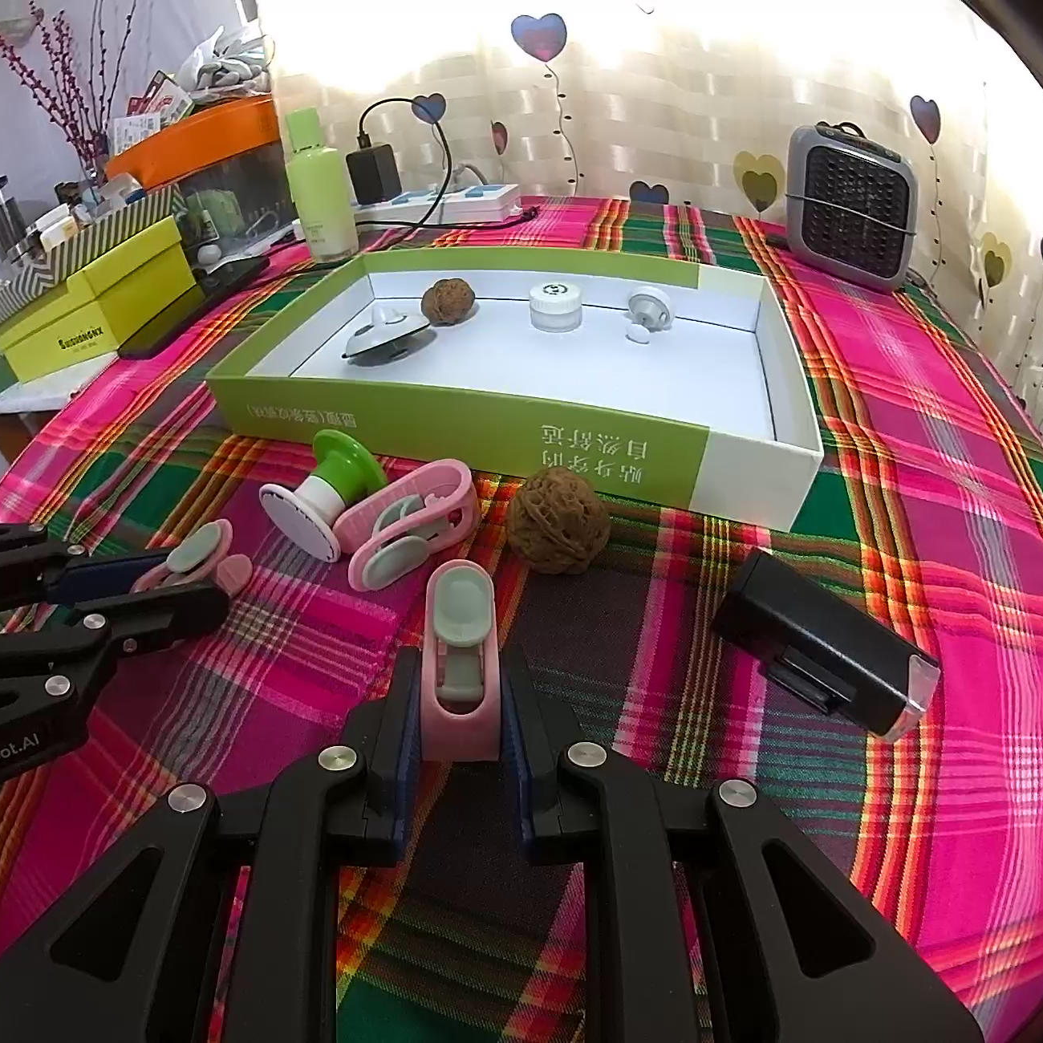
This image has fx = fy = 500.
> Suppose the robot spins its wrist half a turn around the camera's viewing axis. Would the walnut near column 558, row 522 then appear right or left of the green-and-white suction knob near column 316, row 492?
Left.
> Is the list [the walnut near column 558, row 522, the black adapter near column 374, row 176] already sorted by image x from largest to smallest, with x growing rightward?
Yes.
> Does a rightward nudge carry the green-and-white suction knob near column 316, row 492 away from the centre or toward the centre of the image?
Toward the centre.
